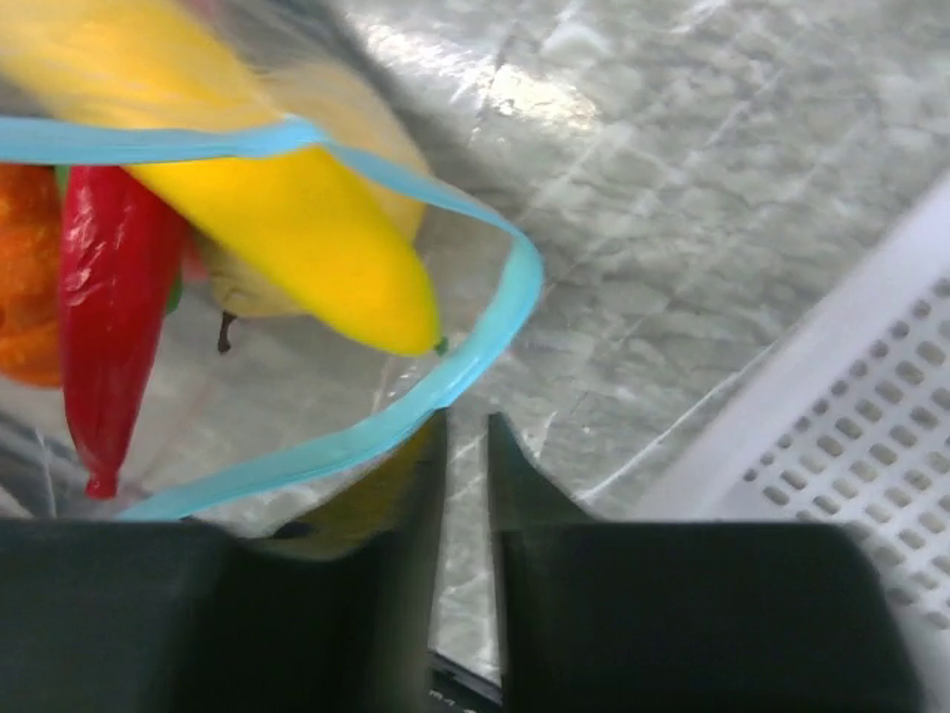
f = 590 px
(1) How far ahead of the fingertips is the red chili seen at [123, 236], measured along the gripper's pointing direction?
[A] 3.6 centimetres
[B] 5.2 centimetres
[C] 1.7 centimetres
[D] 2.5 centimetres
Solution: A
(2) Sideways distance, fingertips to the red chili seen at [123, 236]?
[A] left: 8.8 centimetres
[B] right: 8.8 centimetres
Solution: A
